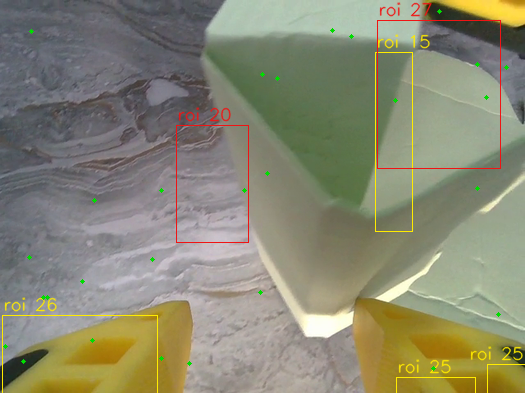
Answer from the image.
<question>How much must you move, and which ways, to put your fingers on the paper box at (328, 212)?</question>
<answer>right: 0.4 inches, up: 1.8 inches, back: 0.8 inches</answer>
